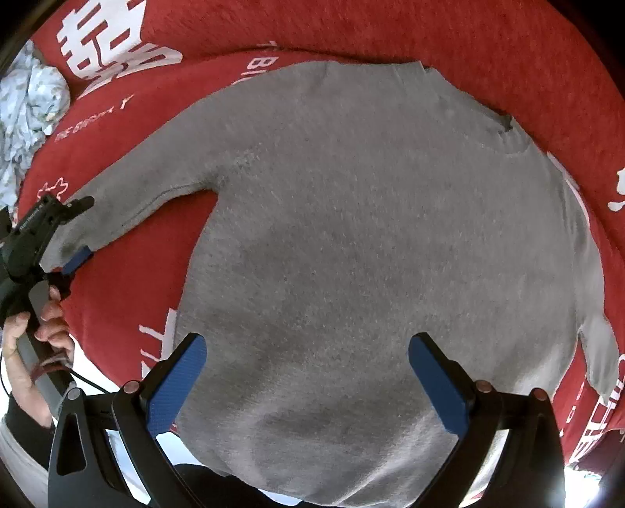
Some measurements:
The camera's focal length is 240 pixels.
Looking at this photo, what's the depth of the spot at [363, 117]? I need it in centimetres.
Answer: 15.4 centimetres.
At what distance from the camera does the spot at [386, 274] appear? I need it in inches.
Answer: 5.3 inches.
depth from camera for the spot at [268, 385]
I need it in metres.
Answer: 0.140 metres.
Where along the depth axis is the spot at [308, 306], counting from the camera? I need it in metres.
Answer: 0.138 metres.
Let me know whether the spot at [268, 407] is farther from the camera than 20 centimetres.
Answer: No.
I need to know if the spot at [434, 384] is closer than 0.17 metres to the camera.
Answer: Yes.
